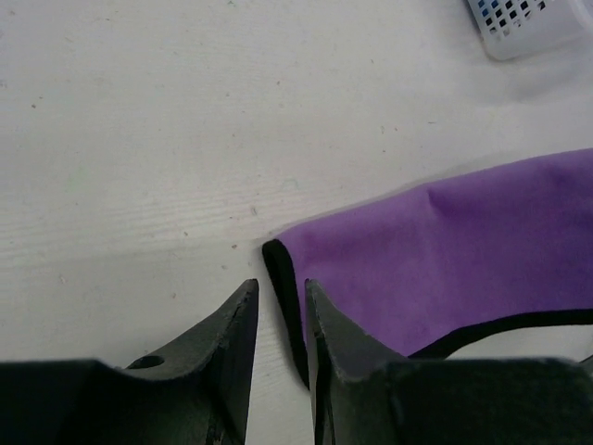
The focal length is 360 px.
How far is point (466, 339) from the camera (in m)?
0.309
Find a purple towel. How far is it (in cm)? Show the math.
Position in the image: (443, 264)
Edge pixels: (424, 185), (460, 346)
Size in the image = √((460 - 424)² + (346 - 185)²) = 165 px
Physical size ≈ 14.1 cm
Distance = focal length × physical size / size in the image = 360 × 14.1 / 165 = 30.8 cm
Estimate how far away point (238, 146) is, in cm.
26.0
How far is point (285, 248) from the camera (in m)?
0.251
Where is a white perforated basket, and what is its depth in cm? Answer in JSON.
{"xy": [515, 27], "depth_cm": 35.3}
